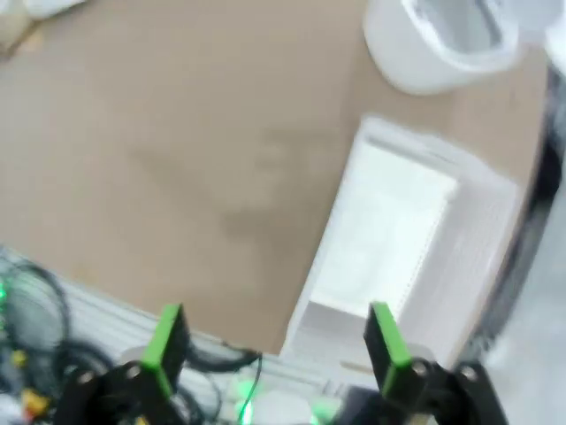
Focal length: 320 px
| depth reading for the point at x=67, y=42 | 350 mm. |
| distance between the point at x=67, y=42 and the point at x=501, y=19 | 561 mm. |
| the point at x=447, y=77 depth from viewpoint | 272 mm. |
| deeper of the point at x=501, y=19 and the point at x=437, y=183 | The point at x=437, y=183. |
| the point at x=167, y=126 to the point at x=52, y=64 straight line | 235 mm. |
